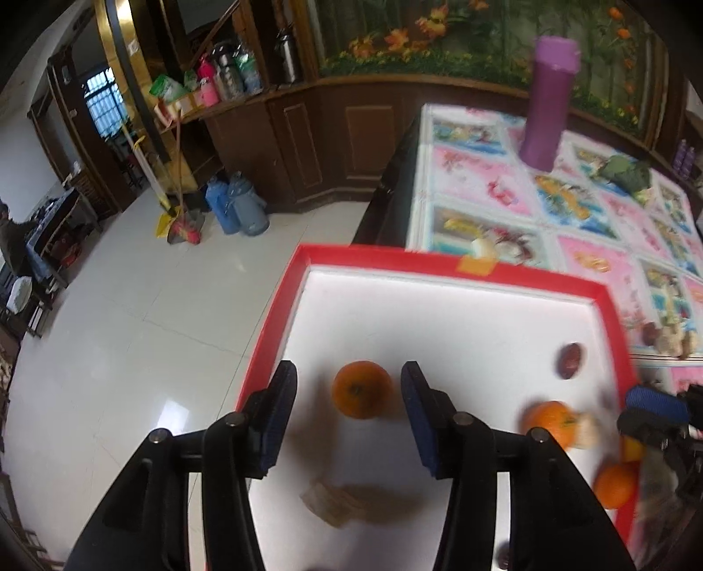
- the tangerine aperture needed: 3 centimeters
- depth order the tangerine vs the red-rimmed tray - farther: The red-rimmed tray
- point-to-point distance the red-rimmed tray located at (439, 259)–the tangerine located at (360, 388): 10 centimeters
